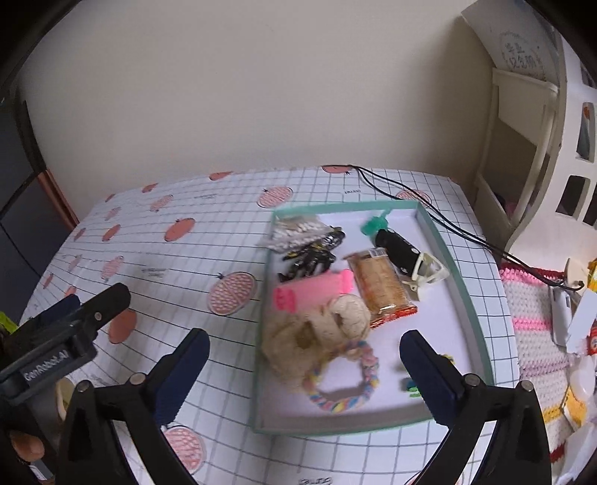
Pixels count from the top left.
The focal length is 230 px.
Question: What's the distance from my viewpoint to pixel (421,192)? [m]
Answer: ~0.385 metres

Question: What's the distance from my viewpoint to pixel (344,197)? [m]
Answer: ~0.395 metres

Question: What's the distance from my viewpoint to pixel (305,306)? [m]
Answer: ~0.197 metres

